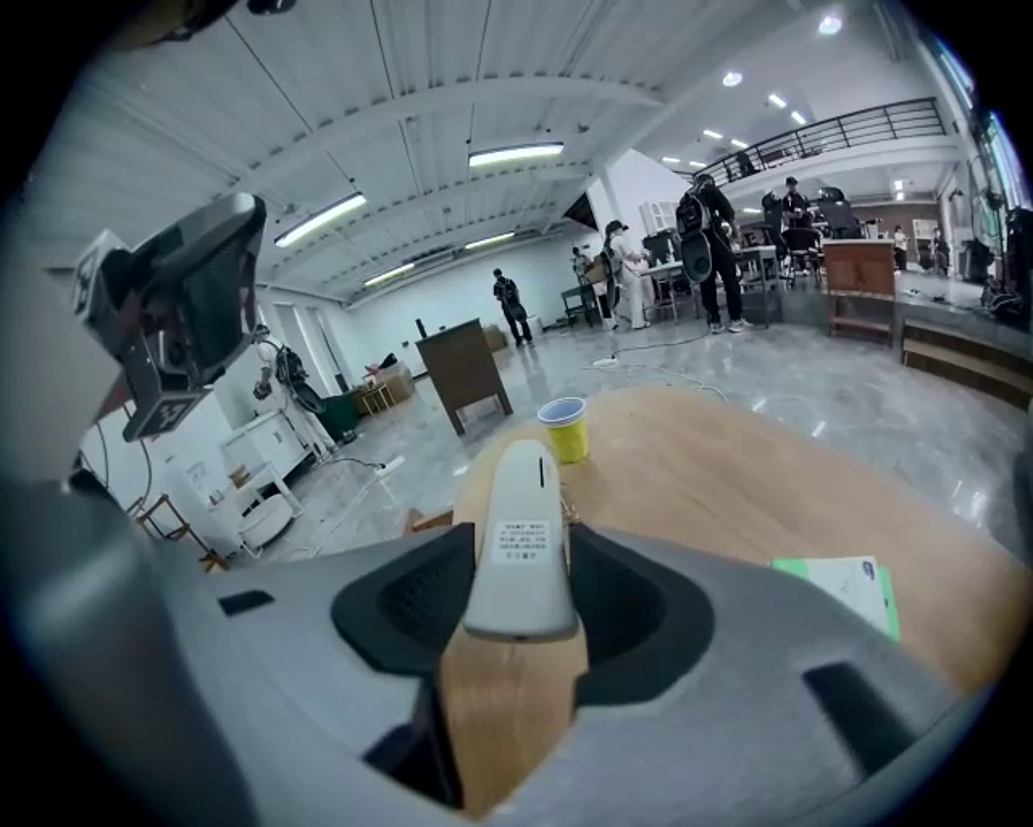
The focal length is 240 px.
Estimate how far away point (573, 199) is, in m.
3.868
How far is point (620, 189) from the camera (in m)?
3.354
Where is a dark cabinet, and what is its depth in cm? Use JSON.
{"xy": [462, 372], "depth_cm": 168.4}
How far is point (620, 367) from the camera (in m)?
2.012
